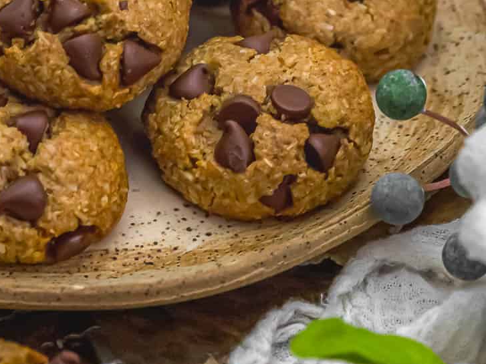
**Question:** I'm wondering whether the chocolate chip cookie @ [261, 126] is less wide than 4.3 in. Write 1 for yes and 0 for no.
**Answer:** 1

